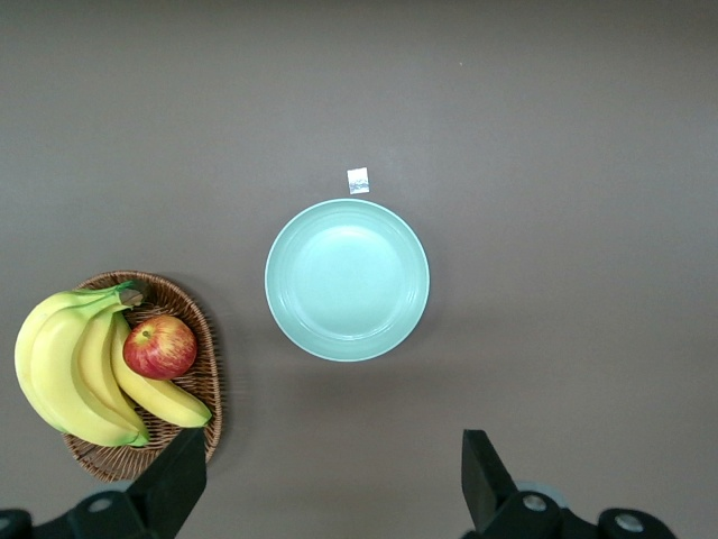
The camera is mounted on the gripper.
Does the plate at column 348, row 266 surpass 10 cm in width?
Yes.
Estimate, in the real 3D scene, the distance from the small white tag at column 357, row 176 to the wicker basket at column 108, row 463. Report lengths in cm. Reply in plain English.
That's roughly 48.6 cm.
